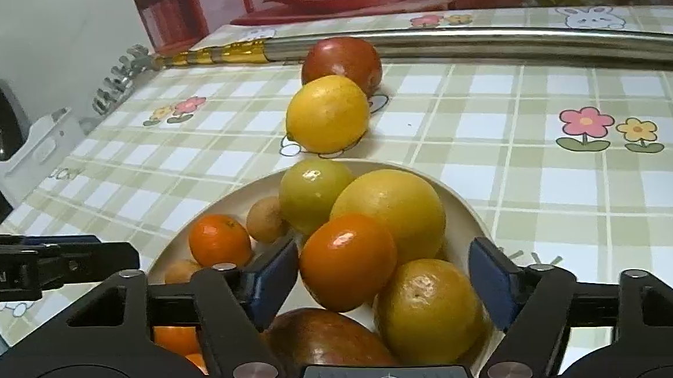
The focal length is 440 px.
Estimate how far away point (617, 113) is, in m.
0.306
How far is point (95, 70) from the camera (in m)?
1.216
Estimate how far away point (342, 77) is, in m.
0.335
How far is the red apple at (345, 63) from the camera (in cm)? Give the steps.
Physical size ≈ 6.7 cm
Opposite edges: (306, 56), (381, 70)
Size in the image = √((381 - 306)² + (70 - 56)²) = 76 px
Depth = focal length × physical size / size in the image = 440 × 6.7 / 76 = 38.8 cm
